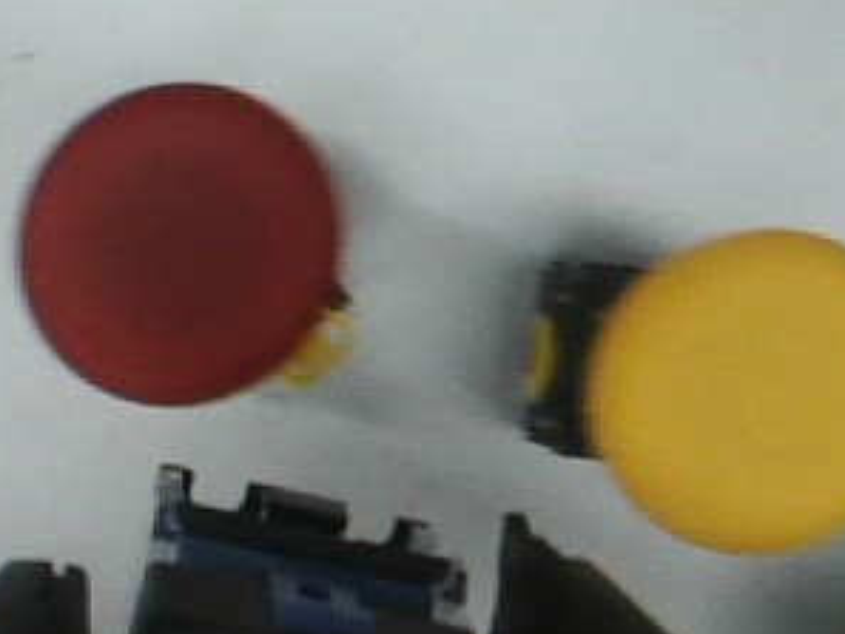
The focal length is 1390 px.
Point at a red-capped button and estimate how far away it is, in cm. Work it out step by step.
Pixel: (180, 234)
Endpoints: (180, 83), (180, 402)
Size in pixels = 402 - 83 = 319 px
Physical size ≈ 3.6 cm
Depth = focal length × physical size / size in pixels = 1390 × 3.6 / 319 = 15.7 cm
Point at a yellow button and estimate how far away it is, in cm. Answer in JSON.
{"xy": [761, 371], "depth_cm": 15.7}
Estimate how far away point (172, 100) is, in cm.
15.9
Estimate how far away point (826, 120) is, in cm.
22.9
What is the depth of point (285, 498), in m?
0.134
